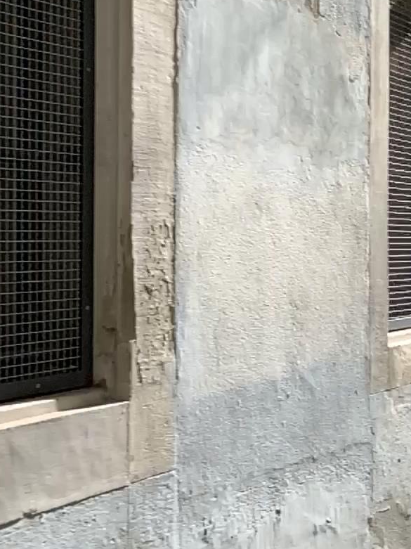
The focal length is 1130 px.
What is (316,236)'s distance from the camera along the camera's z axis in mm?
2846

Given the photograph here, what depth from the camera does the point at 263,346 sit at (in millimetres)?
2632

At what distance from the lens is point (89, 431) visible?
212 centimetres

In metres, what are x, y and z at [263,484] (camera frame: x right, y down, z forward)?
(0.14, 0.49, 2.65)

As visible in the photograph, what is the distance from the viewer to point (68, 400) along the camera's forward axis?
6.95 ft

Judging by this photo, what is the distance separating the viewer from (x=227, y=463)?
8.25 feet

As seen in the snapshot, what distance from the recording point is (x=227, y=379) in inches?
98.6

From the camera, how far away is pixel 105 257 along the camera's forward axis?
220 cm

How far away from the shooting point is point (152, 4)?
222 cm

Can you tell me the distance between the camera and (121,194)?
2.19 metres
